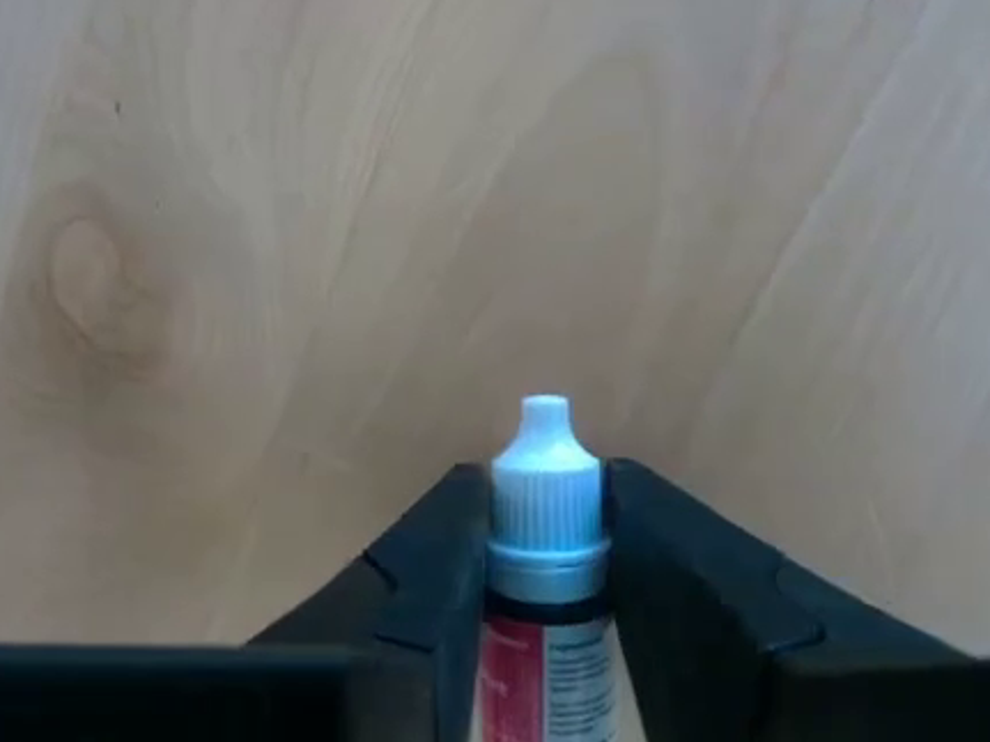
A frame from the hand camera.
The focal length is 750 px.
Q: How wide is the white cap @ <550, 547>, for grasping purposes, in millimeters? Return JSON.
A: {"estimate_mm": 14}
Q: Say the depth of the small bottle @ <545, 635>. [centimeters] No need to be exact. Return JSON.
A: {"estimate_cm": 9}
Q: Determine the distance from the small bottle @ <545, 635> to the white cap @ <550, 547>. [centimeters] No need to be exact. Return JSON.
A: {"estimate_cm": 1}
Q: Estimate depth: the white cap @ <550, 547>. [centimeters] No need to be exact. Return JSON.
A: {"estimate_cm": 9}
